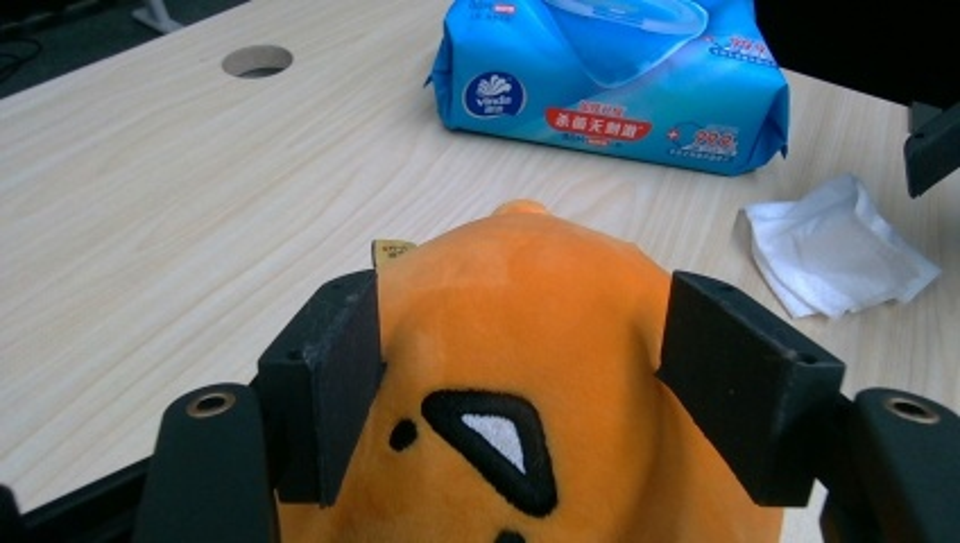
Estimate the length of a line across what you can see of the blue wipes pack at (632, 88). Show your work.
Actual span ≈ 19.3 cm
Endpoints: (433, 88), (786, 88)
Span in the image = 786 - 433 = 353 px
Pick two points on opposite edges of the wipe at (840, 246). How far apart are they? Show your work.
Actual span ≈ 6.7 cm
Endpoints: (821, 185), (860, 308)
Span in the image = sqrt((860 - 821)^2 + (308 - 185)^2) = 129 px
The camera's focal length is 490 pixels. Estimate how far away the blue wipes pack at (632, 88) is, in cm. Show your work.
Depth = focal length * actual span / span in the image = 490 * 19.3 / 353 = 26.8 cm
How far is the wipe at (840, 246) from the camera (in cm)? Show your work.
Depth = focal length * actual span / span in the image = 490 * 6.7 / 129 = 25.4 cm
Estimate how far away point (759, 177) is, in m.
0.302
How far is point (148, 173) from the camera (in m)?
0.274
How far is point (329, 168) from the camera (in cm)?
28.6
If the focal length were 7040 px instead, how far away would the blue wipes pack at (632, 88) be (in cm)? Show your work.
Depth = focal length * actual span / span in the image = 7040 * 19.3 / 353 = 384.9 cm
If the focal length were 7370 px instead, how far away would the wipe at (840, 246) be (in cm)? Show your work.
Depth = focal length * actual span / span in the image = 7370 * 6.7 / 129 = 382.8 cm
